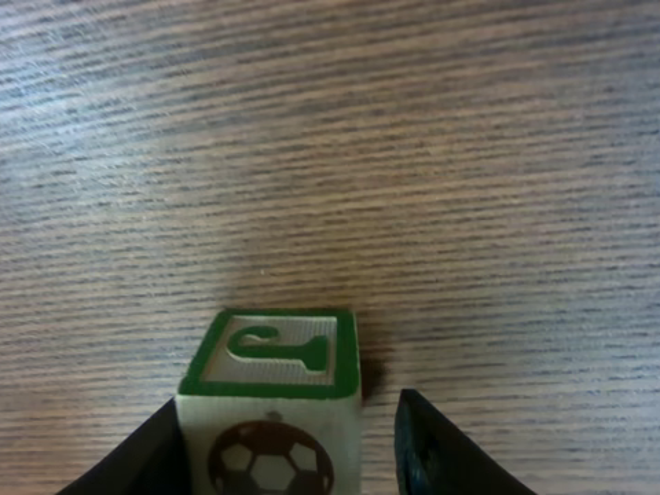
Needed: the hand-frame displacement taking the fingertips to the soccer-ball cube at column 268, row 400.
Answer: 0.2 in to the left, 0.8 in up, 0.7 in back
